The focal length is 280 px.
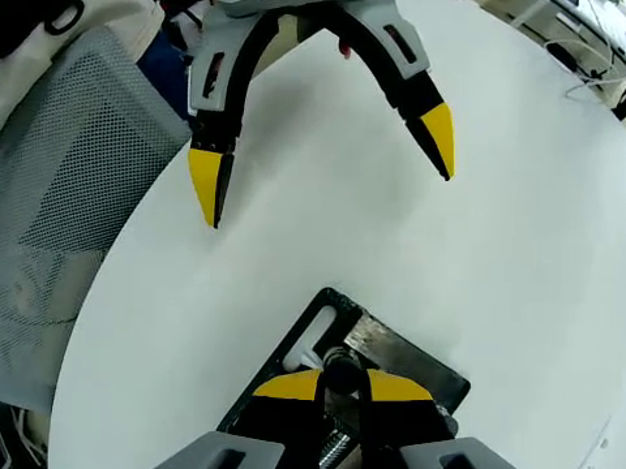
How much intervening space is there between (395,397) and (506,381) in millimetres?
169

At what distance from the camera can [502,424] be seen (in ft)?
0.497

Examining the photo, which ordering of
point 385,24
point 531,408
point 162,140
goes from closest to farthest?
point 385,24
point 531,408
point 162,140

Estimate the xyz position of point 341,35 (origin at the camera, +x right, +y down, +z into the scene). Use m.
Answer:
(0.014, -0.119, 0.134)

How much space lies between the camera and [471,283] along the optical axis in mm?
187

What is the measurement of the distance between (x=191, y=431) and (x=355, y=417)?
0.147 metres

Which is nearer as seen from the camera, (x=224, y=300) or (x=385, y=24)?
(x=385, y=24)

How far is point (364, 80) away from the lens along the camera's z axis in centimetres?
24.4

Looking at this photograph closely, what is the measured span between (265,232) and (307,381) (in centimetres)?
13.3

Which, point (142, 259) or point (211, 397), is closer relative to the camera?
point (211, 397)

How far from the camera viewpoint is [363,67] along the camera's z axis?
249 millimetres

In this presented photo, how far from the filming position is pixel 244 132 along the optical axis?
0.235m

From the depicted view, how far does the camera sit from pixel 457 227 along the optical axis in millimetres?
199

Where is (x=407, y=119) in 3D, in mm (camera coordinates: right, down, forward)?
(55, -69, 147)

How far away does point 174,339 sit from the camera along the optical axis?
0.633 feet

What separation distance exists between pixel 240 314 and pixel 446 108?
0.645ft

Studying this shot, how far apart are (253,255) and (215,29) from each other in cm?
15.8

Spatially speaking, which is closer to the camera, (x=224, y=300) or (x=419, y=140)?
(x=419, y=140)

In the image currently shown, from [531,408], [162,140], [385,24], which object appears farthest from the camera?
[162,140]

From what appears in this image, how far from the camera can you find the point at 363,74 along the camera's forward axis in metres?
0.246

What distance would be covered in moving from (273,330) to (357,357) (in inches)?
2.96

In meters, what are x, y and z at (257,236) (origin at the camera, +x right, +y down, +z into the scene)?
(-0.042, 0.001, 0.209)

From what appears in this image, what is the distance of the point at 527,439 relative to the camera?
14.1 cm
